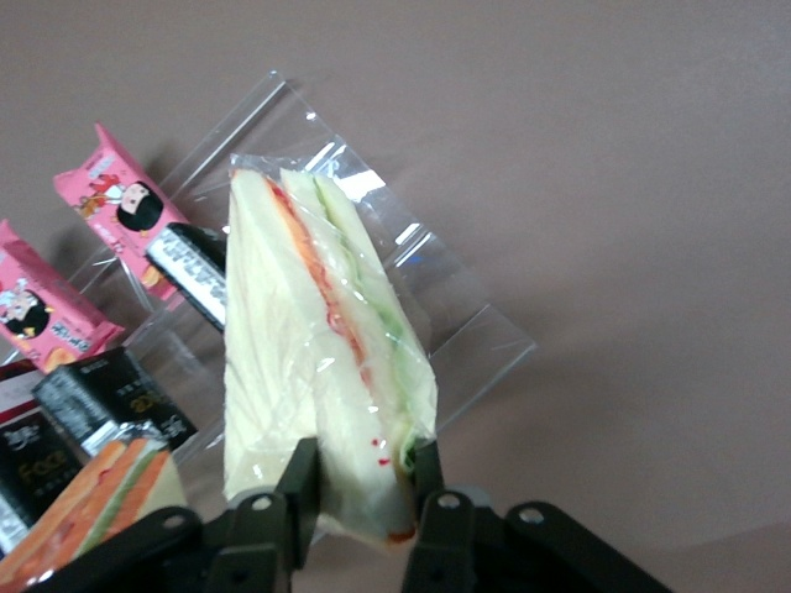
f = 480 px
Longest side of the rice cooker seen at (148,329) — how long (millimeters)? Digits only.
no rice cooker in view
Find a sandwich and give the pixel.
(319,352)
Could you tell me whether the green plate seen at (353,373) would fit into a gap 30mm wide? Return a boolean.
not in view
